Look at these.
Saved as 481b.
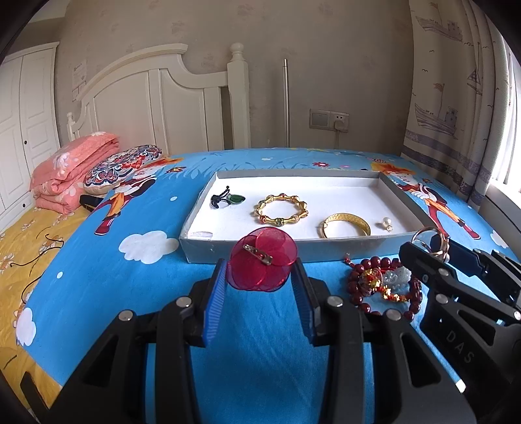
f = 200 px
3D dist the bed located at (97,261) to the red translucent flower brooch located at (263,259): 229 mm
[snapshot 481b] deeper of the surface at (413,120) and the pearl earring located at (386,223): the surface at (413,120)
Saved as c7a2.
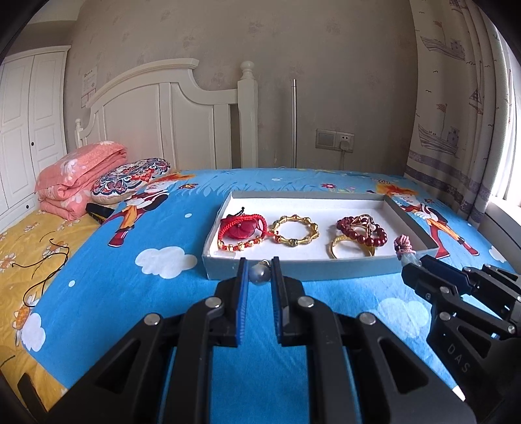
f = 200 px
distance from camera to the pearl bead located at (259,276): 110 mm
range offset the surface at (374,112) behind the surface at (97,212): 103 mm
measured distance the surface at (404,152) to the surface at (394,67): 424 mm
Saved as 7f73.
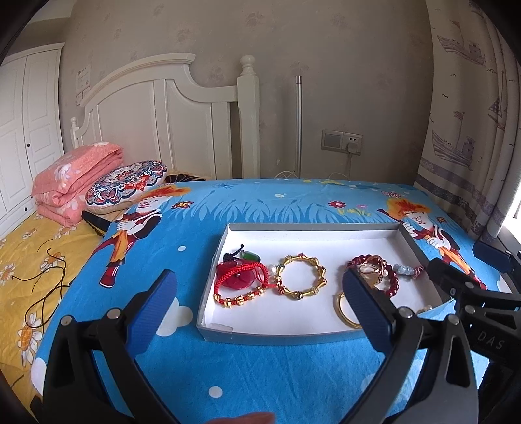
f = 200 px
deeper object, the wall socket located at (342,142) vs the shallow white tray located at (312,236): the wall socket
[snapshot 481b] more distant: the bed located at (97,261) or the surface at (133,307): the bed located at (97,261)
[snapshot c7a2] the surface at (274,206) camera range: 341 mm
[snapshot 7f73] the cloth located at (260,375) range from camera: 142 mm
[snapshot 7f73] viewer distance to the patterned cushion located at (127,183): 595 mm
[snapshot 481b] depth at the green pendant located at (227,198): 298 mm
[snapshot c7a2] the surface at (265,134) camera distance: 882 mm
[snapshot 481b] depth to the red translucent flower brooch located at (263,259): 115 mm
